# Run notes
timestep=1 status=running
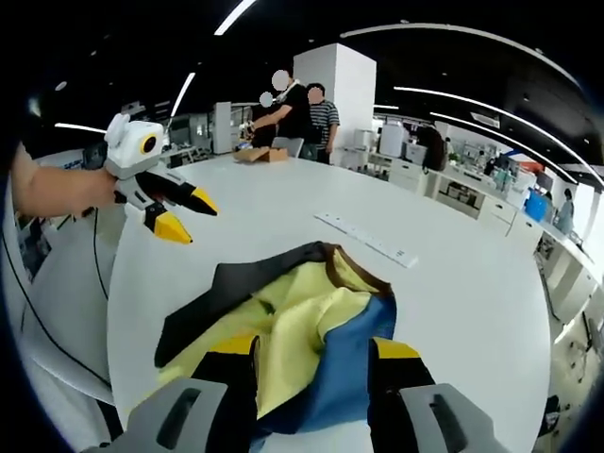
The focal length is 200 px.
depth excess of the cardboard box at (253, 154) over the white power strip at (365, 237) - 29.9 in
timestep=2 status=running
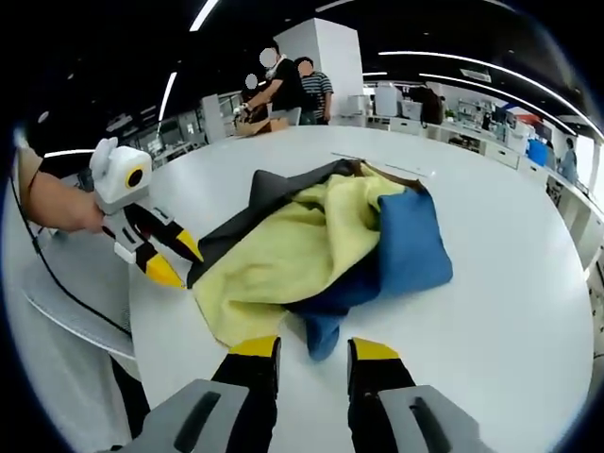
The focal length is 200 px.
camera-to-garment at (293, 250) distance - 8.0 in
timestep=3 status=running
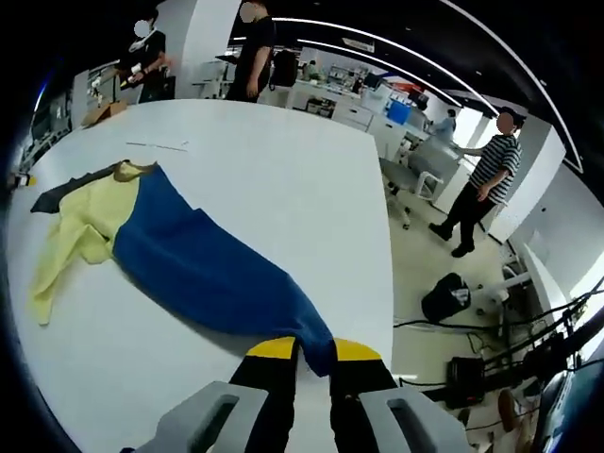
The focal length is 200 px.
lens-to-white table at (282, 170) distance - 14.3 in
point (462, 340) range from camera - 41.4 in
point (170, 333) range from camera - 5.4 in
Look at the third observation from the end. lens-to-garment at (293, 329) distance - 8.4 in
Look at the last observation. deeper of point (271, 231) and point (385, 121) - point (385, 121)
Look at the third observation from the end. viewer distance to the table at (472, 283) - 12.9 in
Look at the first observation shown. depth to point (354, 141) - 103.4 in
